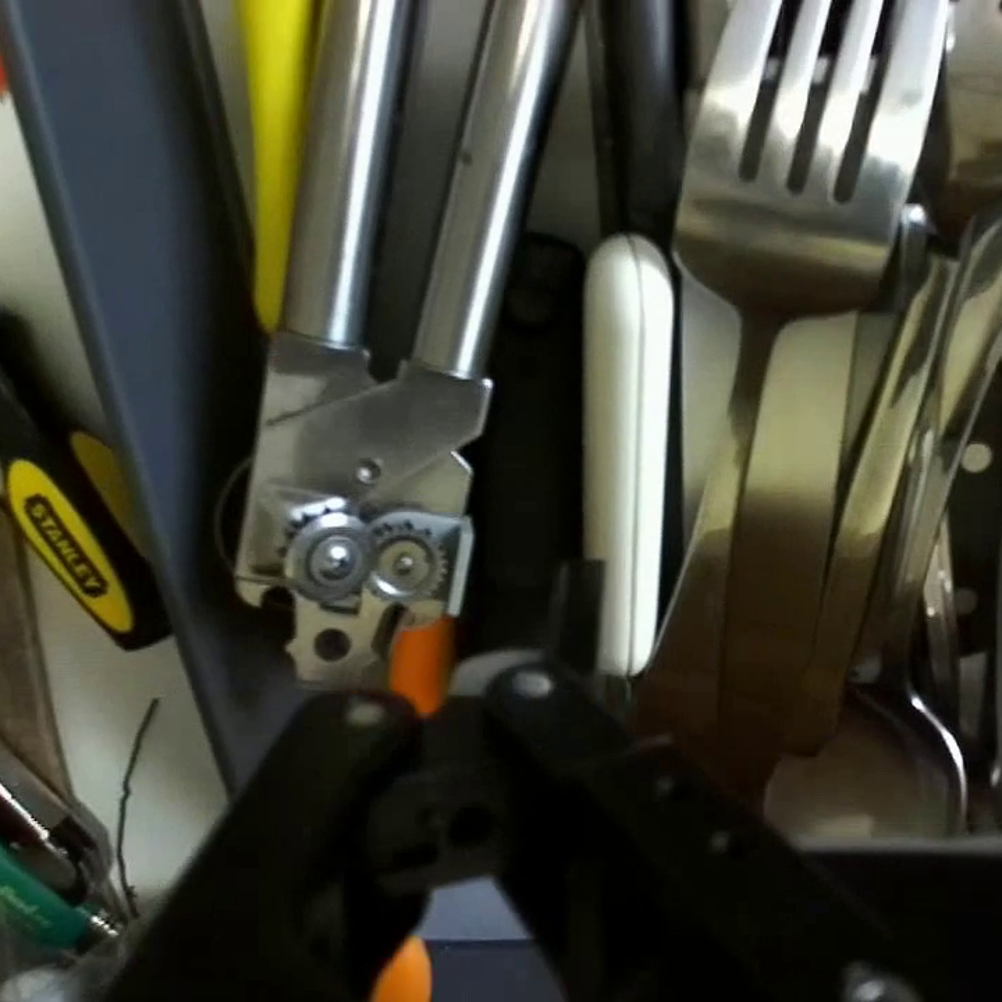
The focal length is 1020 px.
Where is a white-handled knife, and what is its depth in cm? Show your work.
Pixel: (631, 432)
Opposite edges: (630, 233), (630, 674)
Span in the image = 674 - 233 = 441 px
Physical span ≈ 10.9 cm
Depth = focal length · physical span / span in the image = 1020 · 10.9 / 441 = 25.2 cm
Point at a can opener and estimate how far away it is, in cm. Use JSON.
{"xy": [365, 432], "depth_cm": 22.8}
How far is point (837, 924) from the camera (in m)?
0.075
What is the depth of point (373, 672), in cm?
25.7
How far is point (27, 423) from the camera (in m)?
0.260
